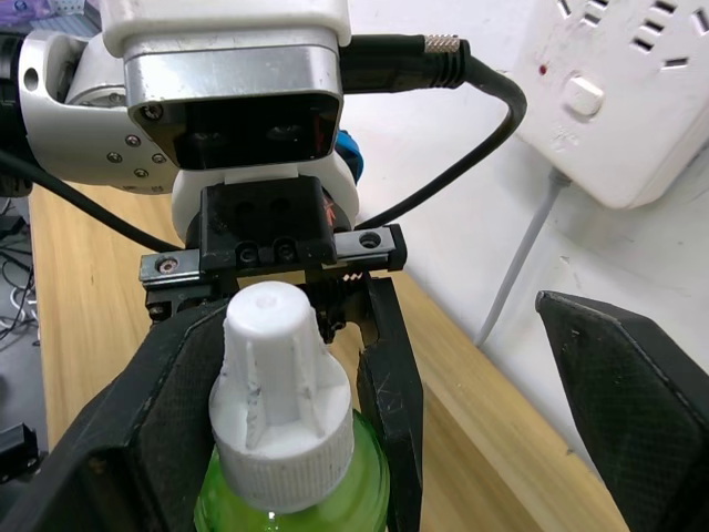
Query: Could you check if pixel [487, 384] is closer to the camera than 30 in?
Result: yes
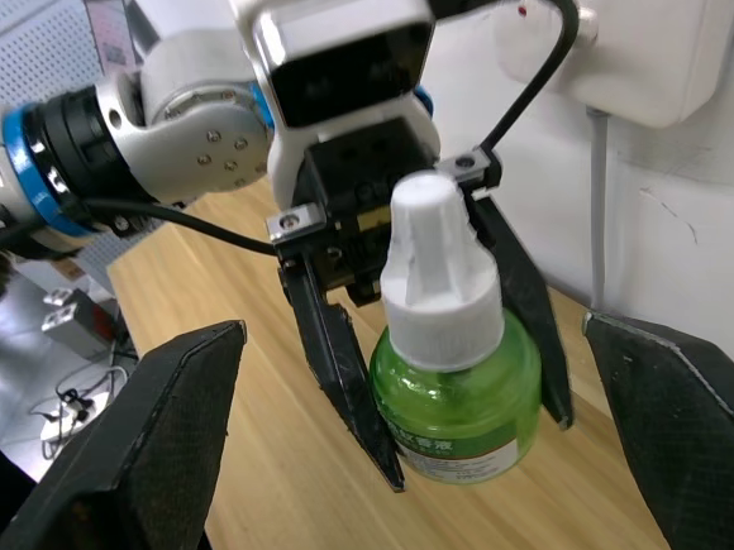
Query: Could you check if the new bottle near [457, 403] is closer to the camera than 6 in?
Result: yes
